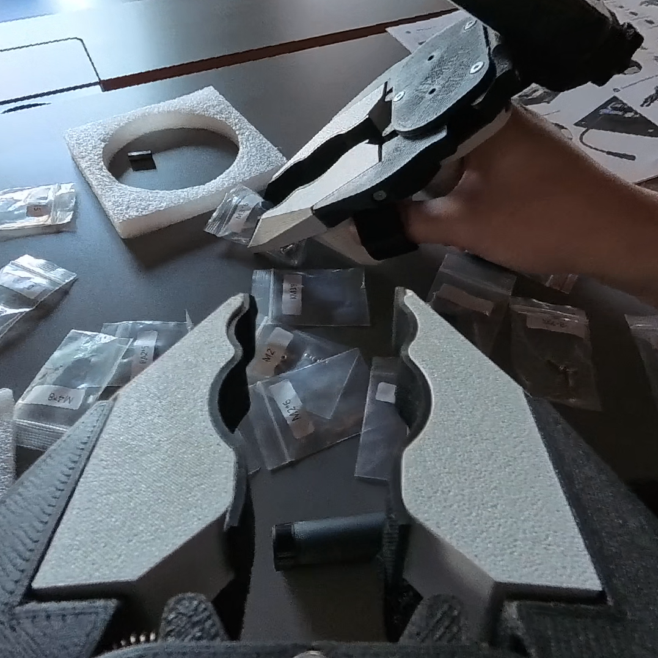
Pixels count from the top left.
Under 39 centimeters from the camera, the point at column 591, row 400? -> yes
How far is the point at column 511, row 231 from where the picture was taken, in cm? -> roughly 23.3 centimeters
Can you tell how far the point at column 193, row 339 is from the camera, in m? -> roughly 0.111 meters
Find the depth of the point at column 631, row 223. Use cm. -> roughly 21.8 centimeters
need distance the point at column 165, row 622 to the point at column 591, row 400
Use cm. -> roughly 22.6 centimeters
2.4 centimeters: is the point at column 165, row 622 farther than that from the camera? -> yes
